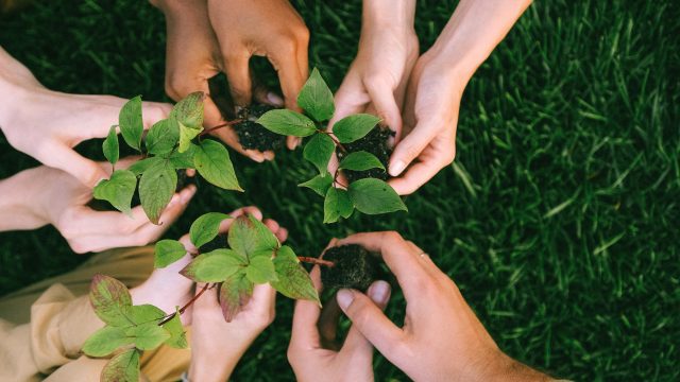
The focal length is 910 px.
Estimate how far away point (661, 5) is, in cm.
118.6
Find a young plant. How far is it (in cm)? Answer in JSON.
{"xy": [328, 144], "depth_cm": 82.4}
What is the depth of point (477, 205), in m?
1.194
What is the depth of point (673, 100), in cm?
119.2
